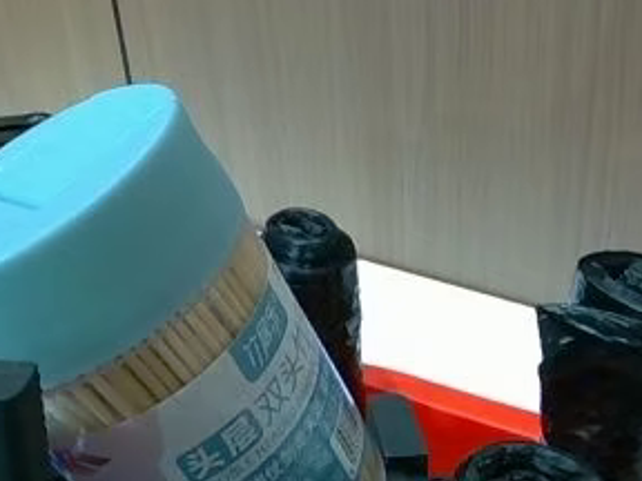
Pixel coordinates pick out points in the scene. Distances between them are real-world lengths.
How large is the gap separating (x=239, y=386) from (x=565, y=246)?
427 millimetres

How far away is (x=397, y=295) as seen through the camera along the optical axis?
57.0 centimetres

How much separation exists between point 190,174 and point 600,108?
39.1cm

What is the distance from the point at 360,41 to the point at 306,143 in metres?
0.087

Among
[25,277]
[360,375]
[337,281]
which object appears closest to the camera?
[25,277]

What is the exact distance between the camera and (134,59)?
61.1 cm

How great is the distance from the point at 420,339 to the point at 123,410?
0.430 meters

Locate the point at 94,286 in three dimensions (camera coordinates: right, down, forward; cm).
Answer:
(-2.7, 0.5, 10.3)

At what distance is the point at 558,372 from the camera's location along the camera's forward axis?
30.6cm

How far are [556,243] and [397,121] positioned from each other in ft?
0.374

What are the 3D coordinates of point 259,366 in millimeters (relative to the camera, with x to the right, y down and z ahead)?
(-9, 17, 121)

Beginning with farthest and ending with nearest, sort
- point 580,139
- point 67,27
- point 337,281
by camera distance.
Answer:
point 67,27 → point 580,139 → point 337,281

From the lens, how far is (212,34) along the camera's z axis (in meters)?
0.565

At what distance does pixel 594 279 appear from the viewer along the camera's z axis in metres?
0.300

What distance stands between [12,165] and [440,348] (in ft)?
1.392

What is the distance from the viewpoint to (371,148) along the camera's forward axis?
549mm

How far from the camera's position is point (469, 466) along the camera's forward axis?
0.783ft

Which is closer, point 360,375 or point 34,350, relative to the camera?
point 34,350

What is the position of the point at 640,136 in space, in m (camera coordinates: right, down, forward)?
(0.161, -0.053, 0.463)

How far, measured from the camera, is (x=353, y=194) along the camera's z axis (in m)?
0.576

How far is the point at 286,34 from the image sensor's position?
21.13 inches

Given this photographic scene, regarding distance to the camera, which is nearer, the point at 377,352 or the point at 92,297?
the point at 92,297
